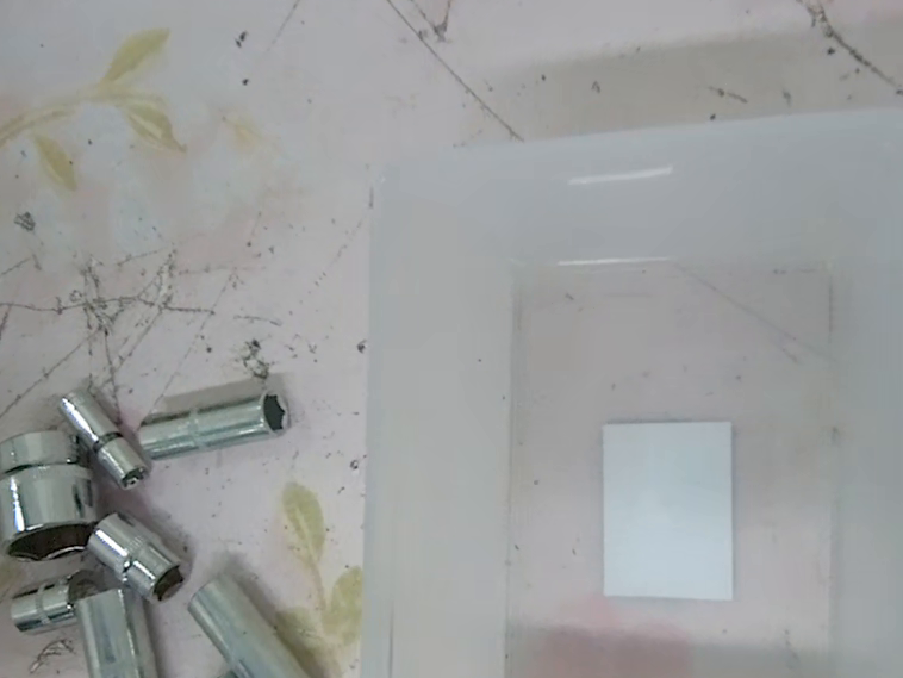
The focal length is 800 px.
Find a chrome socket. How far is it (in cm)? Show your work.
Position in the image: (124, 547)
Edges: (97, 522), (174, 590)
Size in pixels = √((174 − 97)² + (590 − 522)²) = 103 px
True size ≈ 3.3 cm
Distance = focal length × true size / size in pixels = 800 × 3.3 / 103 = 25.6 cm
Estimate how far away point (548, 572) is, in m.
0.232
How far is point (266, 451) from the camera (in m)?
0.263
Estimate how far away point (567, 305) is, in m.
0.232
